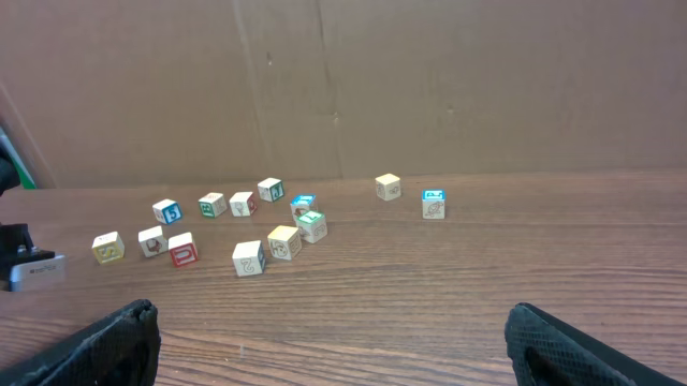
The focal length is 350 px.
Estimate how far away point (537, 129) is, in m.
0.551
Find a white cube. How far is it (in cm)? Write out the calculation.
Location: (249, 253)
Opposite edges: (246, 243), (251, 275)
Apparent span = √((251 − 246)² + (275 − 243)²) = 32 px
Actual span ≈ 3.9 cm
Distance = focal length × actual span / apparent span = 350 × 3.9 / 32 = 42.7 cm
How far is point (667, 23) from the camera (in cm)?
46.0
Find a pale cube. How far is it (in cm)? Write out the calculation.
Location: (284, 236)
Opposite edges: (268, 242), (301, 242)
Apparent span = 301 − 268 = 33 px
Actual span ≈ 4.1 cm
Distance = focal length × actual span / apparent span = 350 × 4.1 / 33 = 43.5 cm
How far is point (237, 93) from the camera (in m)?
0.638
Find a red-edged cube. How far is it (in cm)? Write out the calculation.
Location: (183, 246)
Opposite edges: (178, 236), (187, 264)
Apparent span = √((187 − 178)² + (264 − 236)²) = 29 px
Actual span ≈ 4.0 cm
Distance = focal length × actual span / apparent span = 350 × 4.0 / 29 = 48.3 cm
